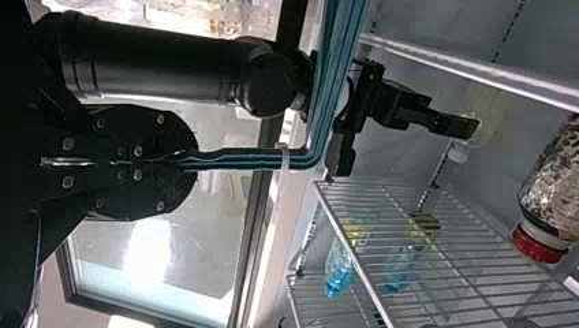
The distance from the camera to pixel (317, 243) comes out to 0.71 metres.
A string stretched from pixel (317, 243) to pixel (198, 60) would measure 0.53 metres.
Between pixel (198, 60) and pixel (368, 146), the one more in the foreground is pixel (198, 60).
From the camera's viewpoint, the closer of pixel (150, 274) and pixel (504, 181) is pixel (504, 181).
In the real scene, pixel (447, 222) and pixel (368, 146) are separated by 0.27 metres, point to point.
